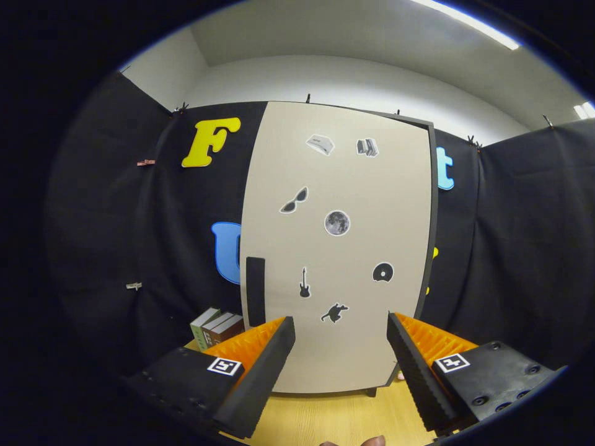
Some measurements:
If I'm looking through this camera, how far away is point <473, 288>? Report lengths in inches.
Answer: 27.3 inches.
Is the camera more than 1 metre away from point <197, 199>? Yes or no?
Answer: No.
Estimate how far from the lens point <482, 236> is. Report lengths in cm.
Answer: 71.6 centimetres.
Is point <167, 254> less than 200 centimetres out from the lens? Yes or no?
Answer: Yes.
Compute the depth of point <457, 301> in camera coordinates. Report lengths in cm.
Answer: 77.6 centimetres.
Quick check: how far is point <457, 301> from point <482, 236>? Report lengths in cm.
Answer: 43.9 centimetres.
